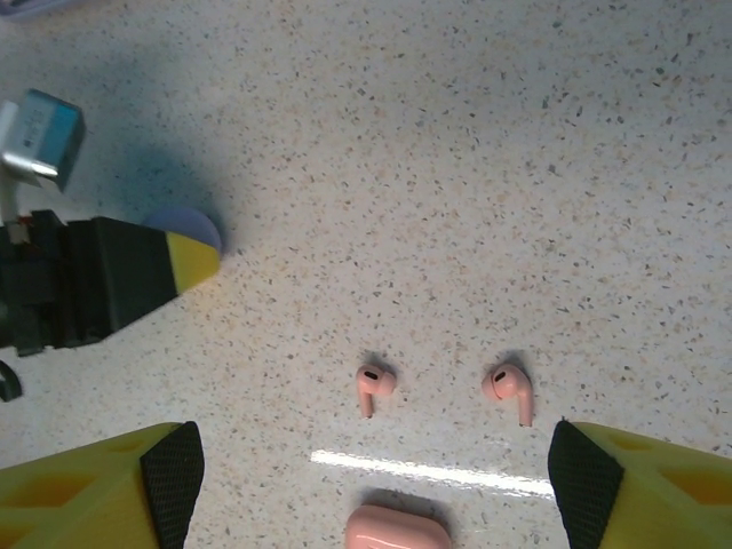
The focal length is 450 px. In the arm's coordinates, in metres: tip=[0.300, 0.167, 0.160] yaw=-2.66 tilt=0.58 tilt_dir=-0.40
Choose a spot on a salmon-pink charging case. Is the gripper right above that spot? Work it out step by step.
Salmon-pink charging case: at (374, 526)
Going straight down, the gripper lands at: (484, 339)
Offset right in the picture: about -0.057 m
Offset up in the picture: about -0.105 m
Picture right, in the arm's axes = (cos(yaw), sin(yaw)) = (cos(-2.66), sin(-2.66)) = (-0.886, -0.463)
Picture up, in the arm's axes = (-sin(yaw), cos(yaw)) = (0.463, -0.886)
Move = offset right * picture right + offset up * picture up = -0.057 * (-0.886, -0.463) + (-0.105) * (0.463, -0.886) = (0.002, 0.119) m
New position = tip + move = (0.300, 0.167) + (0.002, 0.119) = (0.302, 0.286) m
Distance to move = sqrt(0.002^2 + 0.119^2) = 0.119 m
Lined up (within 0.02 m)? 0.119 >= 0.02, so no
